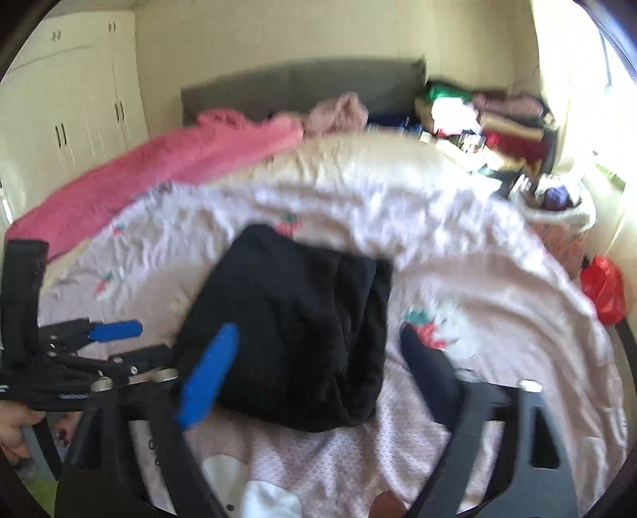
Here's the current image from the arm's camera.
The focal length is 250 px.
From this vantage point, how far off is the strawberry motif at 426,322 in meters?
0.26 m

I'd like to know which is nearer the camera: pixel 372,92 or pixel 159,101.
pixel 372,92

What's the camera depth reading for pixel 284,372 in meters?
0.18 m

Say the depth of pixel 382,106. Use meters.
1.55 m

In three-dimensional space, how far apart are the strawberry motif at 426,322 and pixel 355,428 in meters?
0.15 m

